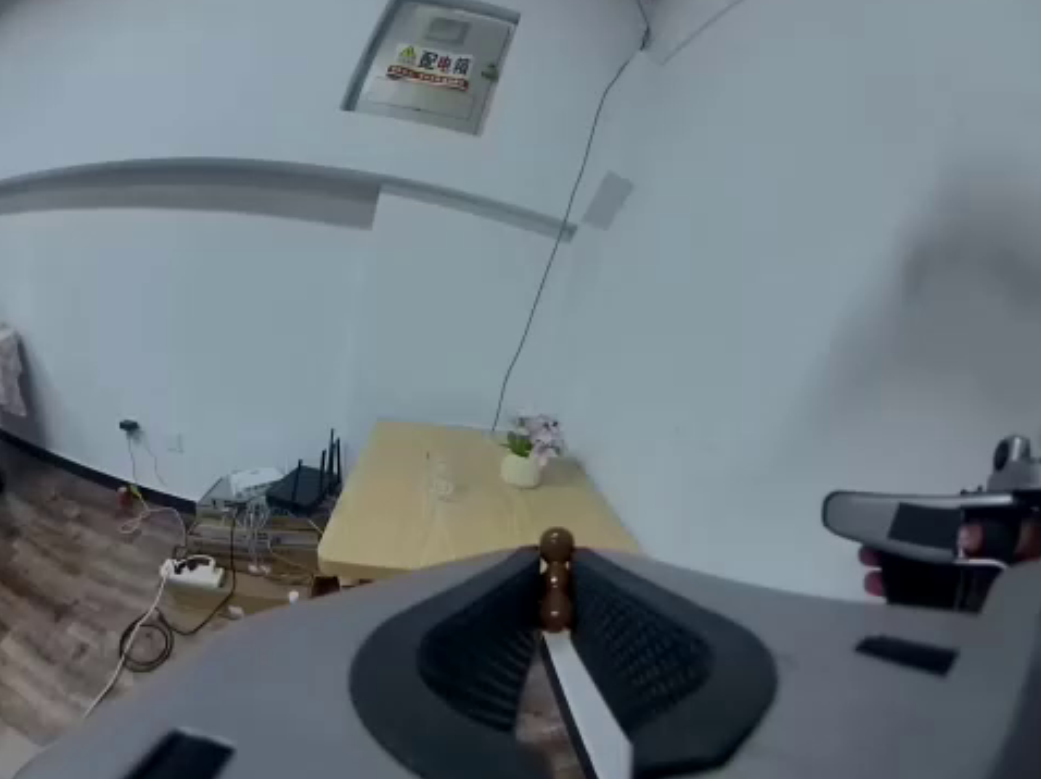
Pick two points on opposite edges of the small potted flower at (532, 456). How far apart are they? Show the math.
Physical size ~ 17.7 cm
Endpoints: (529, 488), (536, 417)
Apparent size = sqrt((536 - 529)**2 + (488 - 417)**2) = 71 px
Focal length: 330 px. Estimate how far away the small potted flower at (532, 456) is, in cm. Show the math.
Distance from the camera = focal length * physical size / apparent size = 330 * 17.7 / 71 = 82.3 cm
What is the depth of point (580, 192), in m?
1.017
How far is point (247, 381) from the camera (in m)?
0.959
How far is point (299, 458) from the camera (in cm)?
108.8
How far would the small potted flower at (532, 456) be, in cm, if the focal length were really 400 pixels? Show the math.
Distance from the camera = focal length * physical size / apparent size = 400 * 17.7 / 71 = 99.7 cm
